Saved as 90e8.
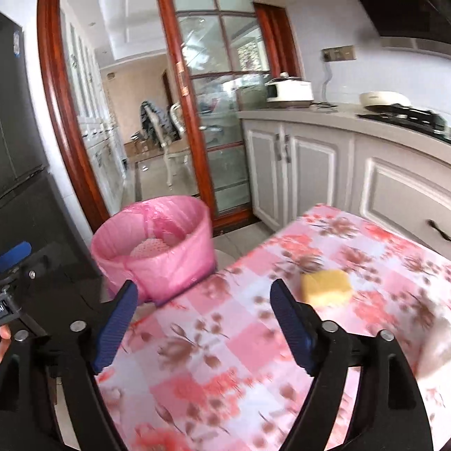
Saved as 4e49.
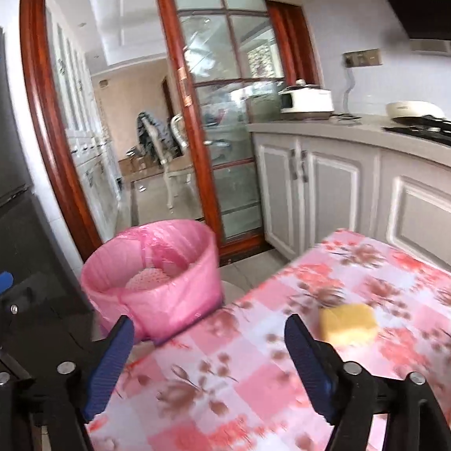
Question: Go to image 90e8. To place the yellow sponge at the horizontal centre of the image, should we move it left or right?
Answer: Left

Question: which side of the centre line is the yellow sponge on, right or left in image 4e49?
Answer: Right

